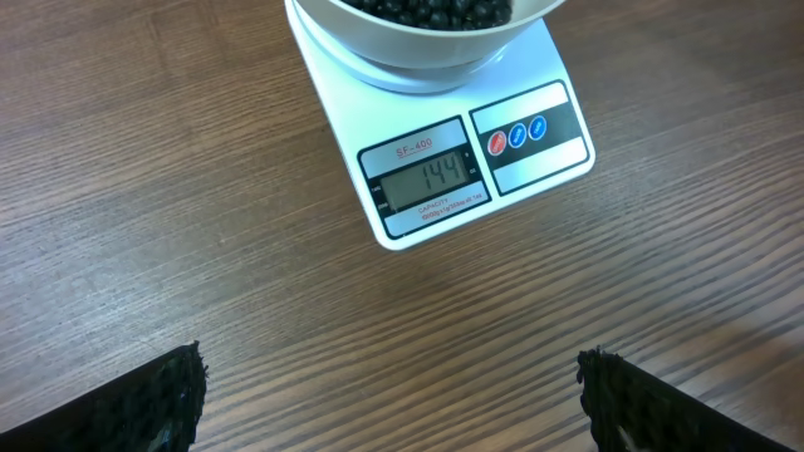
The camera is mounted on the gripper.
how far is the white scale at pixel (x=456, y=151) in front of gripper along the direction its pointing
Around 16.8 cm to go.
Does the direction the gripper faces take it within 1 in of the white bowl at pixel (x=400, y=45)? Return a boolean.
false
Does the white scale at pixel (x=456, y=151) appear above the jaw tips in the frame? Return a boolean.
True.
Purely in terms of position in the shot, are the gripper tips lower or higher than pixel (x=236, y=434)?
In the shot, the gripper tips appear higher than pixel (x=236, y=434).
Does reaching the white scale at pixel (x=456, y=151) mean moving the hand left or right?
From what I can see, right.
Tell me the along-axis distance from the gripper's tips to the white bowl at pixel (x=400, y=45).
11.9 cm ahead.
